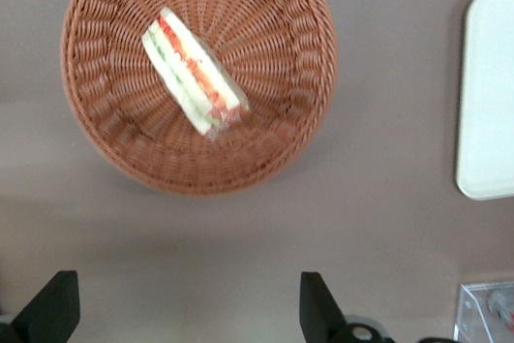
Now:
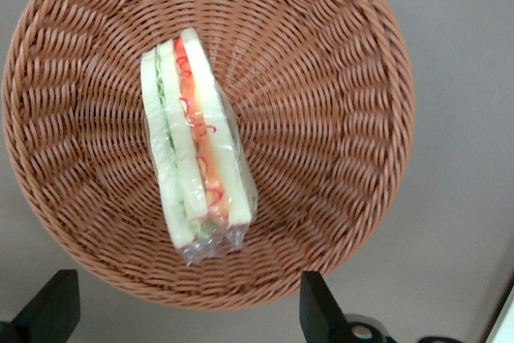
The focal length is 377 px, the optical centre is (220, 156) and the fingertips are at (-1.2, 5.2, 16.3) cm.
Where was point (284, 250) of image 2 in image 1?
[282, 131]
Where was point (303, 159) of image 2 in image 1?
[272, 65]
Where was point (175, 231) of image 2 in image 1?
[199, 124]
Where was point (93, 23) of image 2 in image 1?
[103, 29]
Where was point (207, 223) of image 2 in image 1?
[215, 114]
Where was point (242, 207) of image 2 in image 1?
[232, 96]
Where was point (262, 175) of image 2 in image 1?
[249, 87]
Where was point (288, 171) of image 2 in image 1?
[266, 78]
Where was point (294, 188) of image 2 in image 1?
[274, 88]
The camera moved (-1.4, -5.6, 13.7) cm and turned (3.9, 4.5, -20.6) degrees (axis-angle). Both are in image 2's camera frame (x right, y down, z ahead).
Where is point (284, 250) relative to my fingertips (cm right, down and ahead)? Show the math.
Same point in image 1: (282, 131)
Lens distortion: small
With the camera's turn undone = (282, 131) rotated by (-3.9, -4.5, 20.6) degrees = (253, 174)
Parallax in y = 174 − 250 = -76 px
Pixels from centre = 174 − 156 = 18 px
Depth = (focal length × move down − pixels from centre × move ahead) / parallax = (377 × (-5.6) − 18 × 13.7) / (-76) = (-2111.2 − 246.6) / (-76) = -2357.8 / (-76) = 31.0 cm
Right of the camera = (x − centre x) × depth / focal length = (284 − 220) × 31.0 / 377 = 5.3 cm
Down from the camera = (y − centre y) × depth / focal length = (250 − 156) × 31.0 / 377 = 7.7 cm
From the fingertips = (right, down, depth) − fingertips = (5.3, 7.7, 31.0) − (-1.2, 5.2, 16.3) = (6.5, 2.5, 14.7) cm
Is that point where the fingertips would close? no
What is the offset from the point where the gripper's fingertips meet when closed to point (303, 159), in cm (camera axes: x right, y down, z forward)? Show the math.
Same point in image 1: (272, 65)
Lens distortion: small
With the camera's turn undone = (272, 65) rotated by (-3.9, -4.5, 20.6) degrees = (266, 110)
Parallax in y = 110 − 159 = -49 px
Pixels from centre = 110 − 156 = -46 px
Depth = (focal length × move down − pixels from centre × move ahead) / parallax = (377 × (-5.6) − (-46) × 13.7) / (-49) = (-2111.2 − (-630.2)) / (-49) = -1481 / (-49) = 30.2 cm
Right of the camera = (x − centre x) × depth / focal length = (303 − 220) × 30.2 / 377 = 6.6 cm
Down from the camera = (y − centre y) × depth / focal length = (159 − 156) × 30.2 / 377 = 0.2 cm
From the fingertips = (right, down, depth) − fingertips = (6.6, 0.2, 30.2) − (-1.2, 5.2, 16.3) = (7.8, -5.0, 13.9) cm
Is that point where the fingertips would close? no
